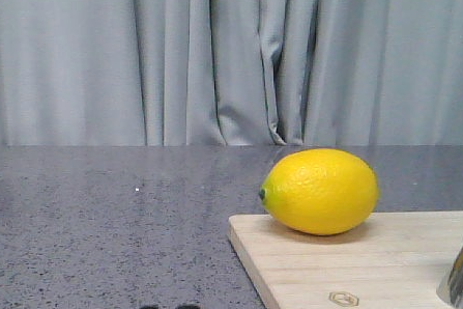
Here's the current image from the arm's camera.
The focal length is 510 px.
### Judging by the image, how wide do you think the lemon near (318,191) is in inches? Leave out the unit.
3.4

